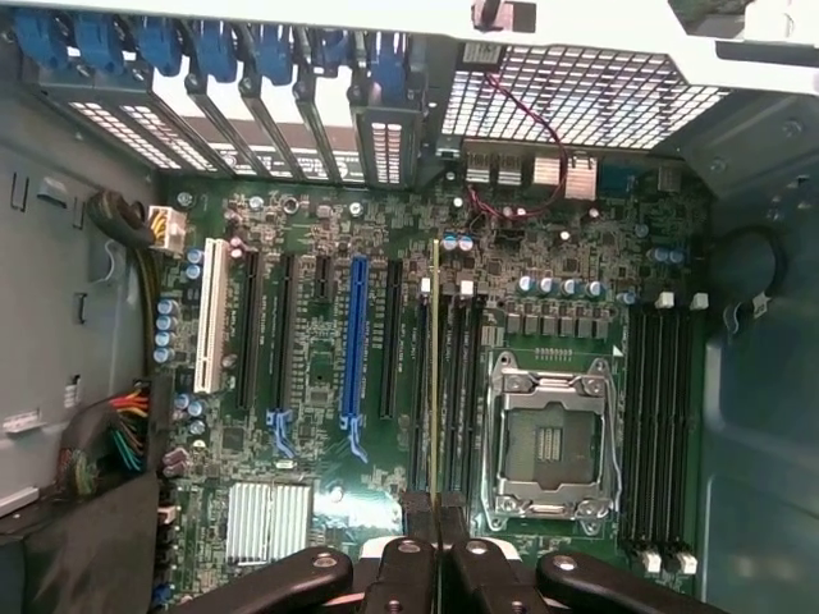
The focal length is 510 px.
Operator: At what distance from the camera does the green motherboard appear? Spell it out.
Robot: twelve inches
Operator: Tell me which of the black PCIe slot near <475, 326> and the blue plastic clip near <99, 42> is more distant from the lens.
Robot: the black PCIe slot
